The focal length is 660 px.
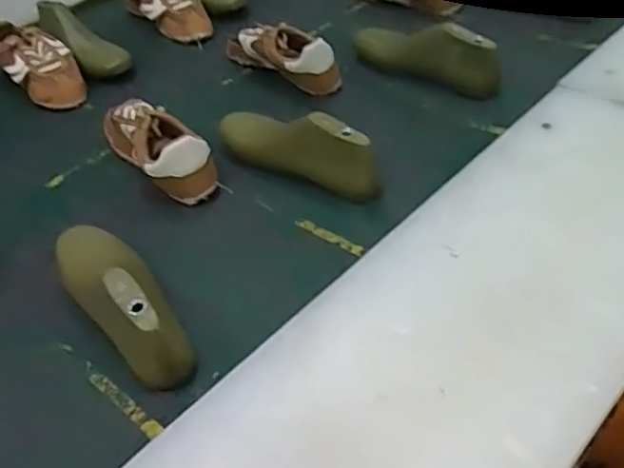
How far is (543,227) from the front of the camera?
2.077ft

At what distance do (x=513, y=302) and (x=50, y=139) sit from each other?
67.6 cm

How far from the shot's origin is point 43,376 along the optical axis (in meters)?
0.614

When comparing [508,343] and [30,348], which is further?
[30,348]

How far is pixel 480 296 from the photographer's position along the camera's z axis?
57.9 cm

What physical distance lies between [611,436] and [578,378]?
0.429 meters

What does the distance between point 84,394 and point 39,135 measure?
47.4 cm

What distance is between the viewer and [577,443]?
0.464 metres

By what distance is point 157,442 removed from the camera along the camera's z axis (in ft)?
1.615

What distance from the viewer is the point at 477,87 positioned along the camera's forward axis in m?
0.880

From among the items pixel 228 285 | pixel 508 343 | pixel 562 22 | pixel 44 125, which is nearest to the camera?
pixel 508 343

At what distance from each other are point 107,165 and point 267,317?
13.68 inches

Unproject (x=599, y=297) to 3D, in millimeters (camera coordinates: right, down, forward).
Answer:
(245, 54, 558)

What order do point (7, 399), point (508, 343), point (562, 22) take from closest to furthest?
point (508, 343), point (7, 399), point (562, 22)

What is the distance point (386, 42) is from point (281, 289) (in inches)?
17.78

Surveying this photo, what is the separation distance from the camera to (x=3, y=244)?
736 mm

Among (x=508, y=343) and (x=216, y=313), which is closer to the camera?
(x=508, y=343)

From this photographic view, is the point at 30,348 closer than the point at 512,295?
No

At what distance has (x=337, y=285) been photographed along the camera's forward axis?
1.944 ft

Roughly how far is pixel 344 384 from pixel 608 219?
0.318 m

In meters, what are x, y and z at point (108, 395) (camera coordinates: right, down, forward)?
(-0.183, 0.146, 0.591)

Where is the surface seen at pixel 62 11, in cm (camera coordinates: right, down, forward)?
(-40.6, -36.1, 106.4)

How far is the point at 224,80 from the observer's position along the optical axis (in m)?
1.000
